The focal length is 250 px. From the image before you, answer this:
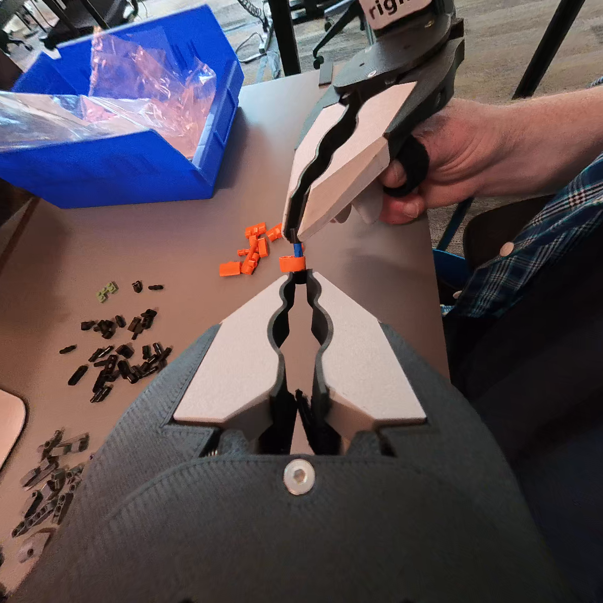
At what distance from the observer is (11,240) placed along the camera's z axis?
1.297 ft

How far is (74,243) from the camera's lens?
35.9 cm

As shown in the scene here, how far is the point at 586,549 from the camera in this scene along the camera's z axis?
0.103 metres

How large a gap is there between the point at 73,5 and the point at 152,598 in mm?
2865

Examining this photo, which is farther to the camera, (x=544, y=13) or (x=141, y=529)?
(x=544, y=13)

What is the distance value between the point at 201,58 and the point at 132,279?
12.33 inches

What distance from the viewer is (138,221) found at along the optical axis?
0.346 m

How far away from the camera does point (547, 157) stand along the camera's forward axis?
19.1cm

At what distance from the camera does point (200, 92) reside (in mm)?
311

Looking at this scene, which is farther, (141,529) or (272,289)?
(272,289)

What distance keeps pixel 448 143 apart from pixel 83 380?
397 mm

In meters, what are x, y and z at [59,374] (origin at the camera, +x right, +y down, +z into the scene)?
(-0.272, 0.082, 0.284)

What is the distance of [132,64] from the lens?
0.338m

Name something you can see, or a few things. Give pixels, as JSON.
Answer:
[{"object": "orange ring", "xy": [292, 263]}]

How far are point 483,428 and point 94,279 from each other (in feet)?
1.346

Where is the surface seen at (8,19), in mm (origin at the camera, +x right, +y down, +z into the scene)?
(-1660, -1601, 1434)

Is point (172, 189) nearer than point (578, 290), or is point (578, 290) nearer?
point (578, 290)

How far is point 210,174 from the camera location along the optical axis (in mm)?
298
